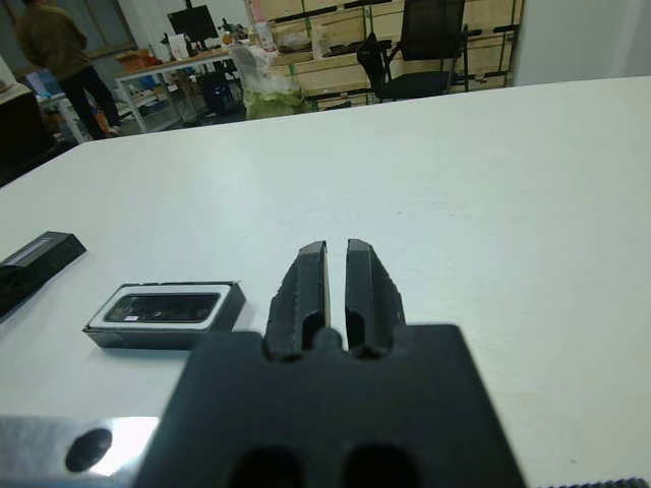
The distance between the lens and the surface at (x=273, y=46) is 267 centimetres.
Taking depth into account, the surface at (x=1, y=220) and the surface at (x=517, y=34) are 288 centimetres apart.
Looking through the camera, the surface at (x=517, y=34) is about 209 centimetres away.
Straight-line distance, the surface at (x=47, y=235) to the surface at (x=300, y=181): 30 centimetres.
The distance separating the surface at (x=273, y=46) and the surface at (x=124, y=71) is roughly 198 centimetres.
The surface at (x=300, y=181) lies at roughly 40 centimetres from the camera.
Measured from the camera, the surface at (x=47, y=235) is 34 centimetres away.
